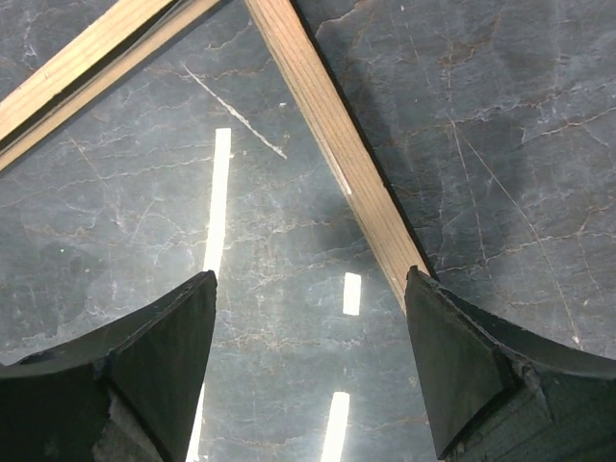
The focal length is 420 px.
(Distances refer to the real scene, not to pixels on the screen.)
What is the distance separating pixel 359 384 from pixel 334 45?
15.9cm

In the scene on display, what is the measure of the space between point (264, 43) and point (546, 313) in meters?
0.171

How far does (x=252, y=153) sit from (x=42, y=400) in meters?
0.157

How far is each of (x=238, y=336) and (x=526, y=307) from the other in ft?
0.460

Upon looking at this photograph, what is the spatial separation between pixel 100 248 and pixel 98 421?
188mm

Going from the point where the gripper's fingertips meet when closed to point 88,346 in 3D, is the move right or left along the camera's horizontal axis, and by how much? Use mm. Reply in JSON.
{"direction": "left", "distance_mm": 43}

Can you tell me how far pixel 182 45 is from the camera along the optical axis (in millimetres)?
198

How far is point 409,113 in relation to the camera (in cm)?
17.6

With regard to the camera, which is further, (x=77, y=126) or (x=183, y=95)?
(x=77, y=126)

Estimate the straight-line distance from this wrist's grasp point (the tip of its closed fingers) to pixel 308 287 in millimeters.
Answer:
55

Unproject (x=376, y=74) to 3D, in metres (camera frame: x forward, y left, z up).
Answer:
(0.176, -0.029, 0.067)

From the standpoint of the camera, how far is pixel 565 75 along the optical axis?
0.157 metres

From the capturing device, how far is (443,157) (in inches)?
6.90

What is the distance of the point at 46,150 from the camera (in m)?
0.233

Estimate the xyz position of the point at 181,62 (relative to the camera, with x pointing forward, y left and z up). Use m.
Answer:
(0.200, 0.061, 0.081)

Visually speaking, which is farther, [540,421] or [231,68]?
[231,68]

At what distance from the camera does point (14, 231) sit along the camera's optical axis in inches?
9.89

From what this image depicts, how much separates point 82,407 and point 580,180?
0.591ft

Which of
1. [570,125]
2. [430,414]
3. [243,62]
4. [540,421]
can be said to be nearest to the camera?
[540,421]

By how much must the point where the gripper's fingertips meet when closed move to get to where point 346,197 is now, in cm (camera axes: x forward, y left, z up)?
(4.1, -1.7, 3.2)

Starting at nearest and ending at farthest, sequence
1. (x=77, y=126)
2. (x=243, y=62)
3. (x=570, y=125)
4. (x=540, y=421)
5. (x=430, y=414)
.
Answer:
(x=540, y=421) → (x=430, y=414) → (x=570, y=125) → (x=243, y=62) → (x=77, y=126)

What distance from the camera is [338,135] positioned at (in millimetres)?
183

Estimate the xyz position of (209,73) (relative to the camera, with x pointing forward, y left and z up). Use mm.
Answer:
(197, 47, 74)

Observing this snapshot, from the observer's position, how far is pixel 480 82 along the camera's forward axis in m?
0.166

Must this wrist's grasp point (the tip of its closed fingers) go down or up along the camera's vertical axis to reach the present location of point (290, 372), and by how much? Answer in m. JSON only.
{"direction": "down", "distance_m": 0.056}

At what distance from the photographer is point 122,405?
0.076m

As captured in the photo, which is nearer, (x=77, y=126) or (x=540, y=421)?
(x=540, y=421)
